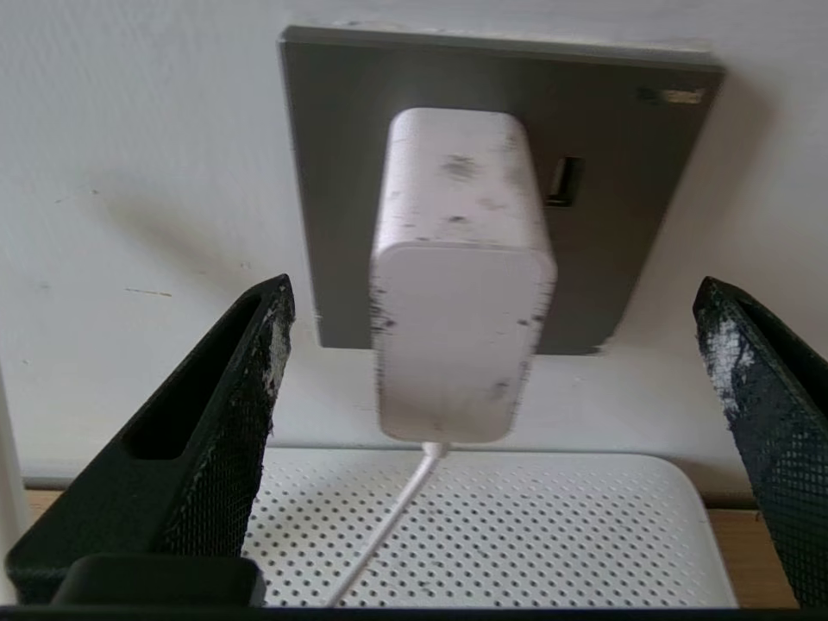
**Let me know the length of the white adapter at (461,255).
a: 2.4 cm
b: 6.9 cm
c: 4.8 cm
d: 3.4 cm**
b: 6.9 cm

